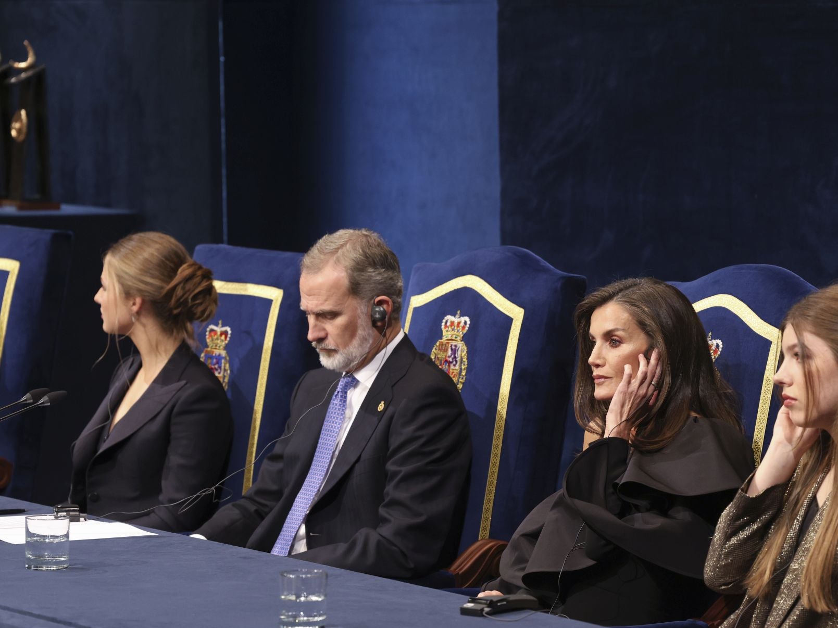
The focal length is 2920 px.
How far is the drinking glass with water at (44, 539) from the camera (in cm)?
461.3
